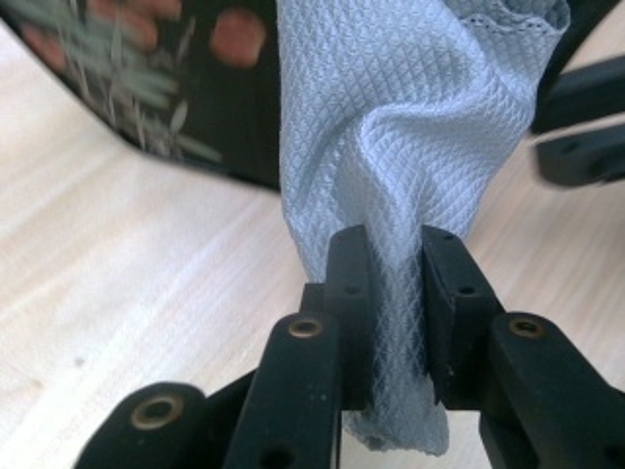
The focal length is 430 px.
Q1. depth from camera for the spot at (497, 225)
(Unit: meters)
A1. 0.213 m

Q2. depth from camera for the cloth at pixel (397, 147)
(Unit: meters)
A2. 0.091 m

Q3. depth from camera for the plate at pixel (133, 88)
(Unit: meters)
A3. 0.157 m

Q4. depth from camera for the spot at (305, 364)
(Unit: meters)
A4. 0.061 m

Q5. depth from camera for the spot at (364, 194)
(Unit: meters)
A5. 0.092 m

